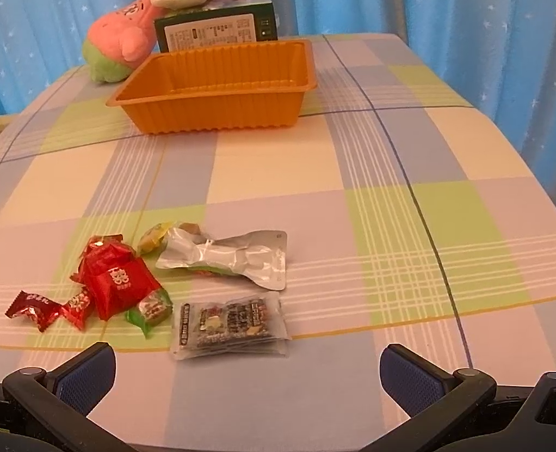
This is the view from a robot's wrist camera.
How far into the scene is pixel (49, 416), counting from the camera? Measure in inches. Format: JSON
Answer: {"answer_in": 2.5}
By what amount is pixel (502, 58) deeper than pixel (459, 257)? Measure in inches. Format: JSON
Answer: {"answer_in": 18.1}
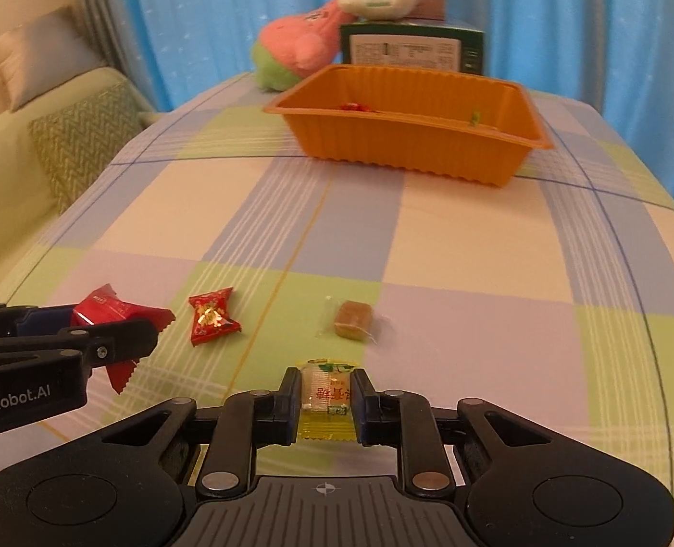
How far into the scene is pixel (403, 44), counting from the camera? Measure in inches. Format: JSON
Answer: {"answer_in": 16.3}
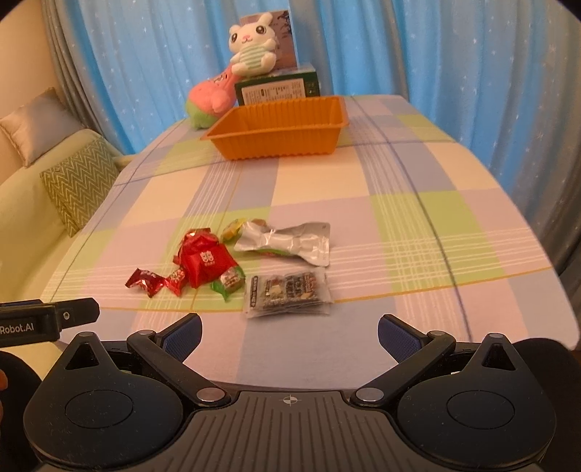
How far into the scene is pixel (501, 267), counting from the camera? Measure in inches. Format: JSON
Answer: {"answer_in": 9.8}
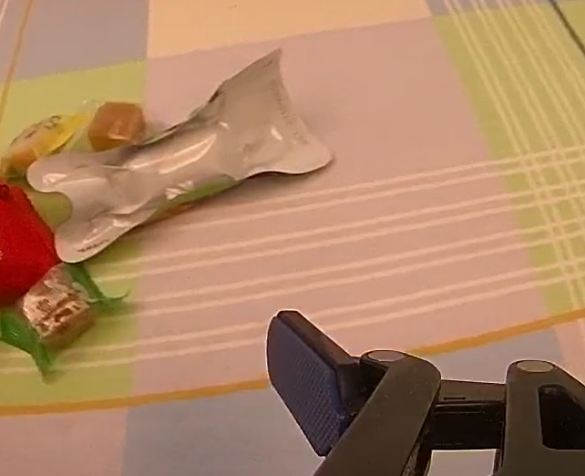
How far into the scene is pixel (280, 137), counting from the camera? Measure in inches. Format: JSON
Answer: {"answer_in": 10.7}
